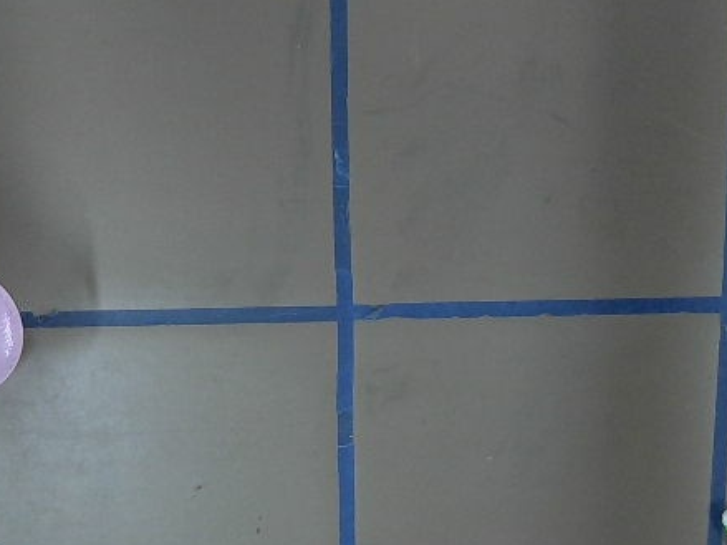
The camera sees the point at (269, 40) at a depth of 45cm.
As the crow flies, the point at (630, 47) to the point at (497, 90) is 8cm.
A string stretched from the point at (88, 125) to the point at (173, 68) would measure 6cm.
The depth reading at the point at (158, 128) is 45cm.
